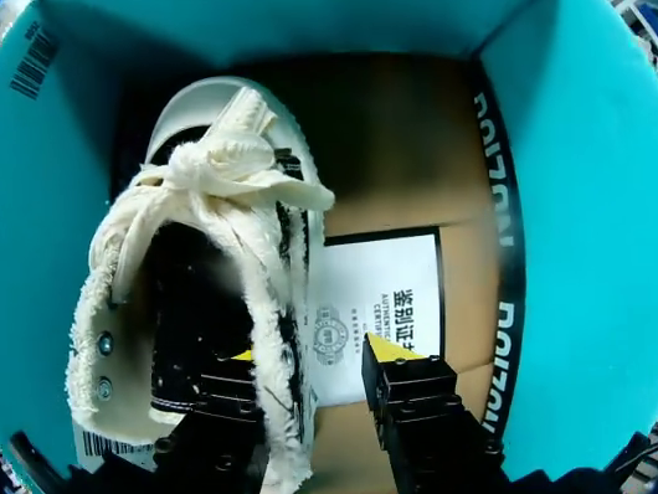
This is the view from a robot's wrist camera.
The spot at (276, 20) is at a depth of 11.2 cm.
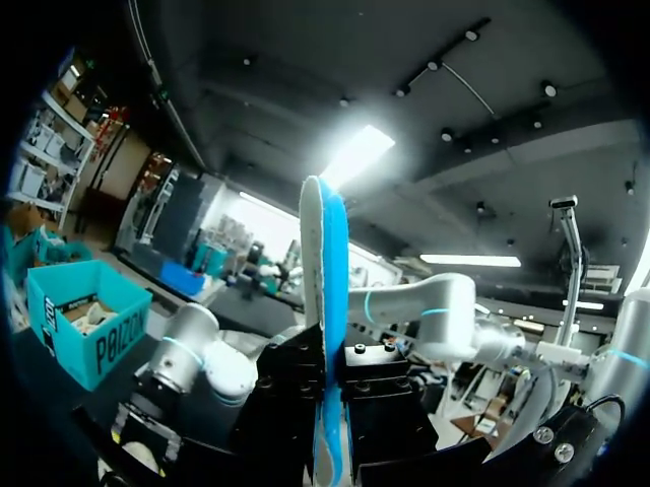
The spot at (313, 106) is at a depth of 223.3 cm.
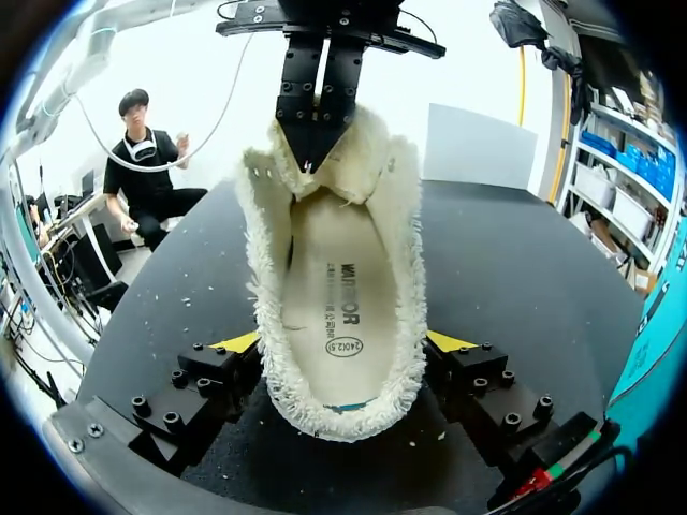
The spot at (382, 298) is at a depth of 12.0 cm.
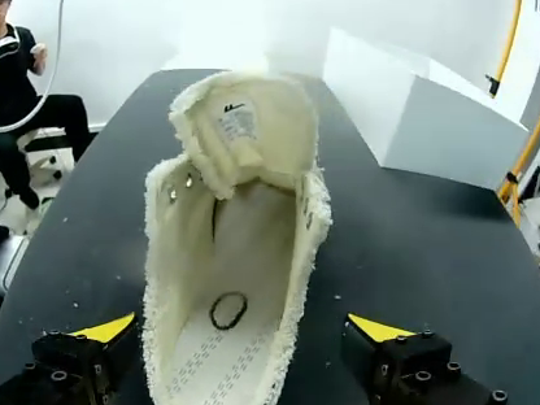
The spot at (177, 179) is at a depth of 14.8 cm.
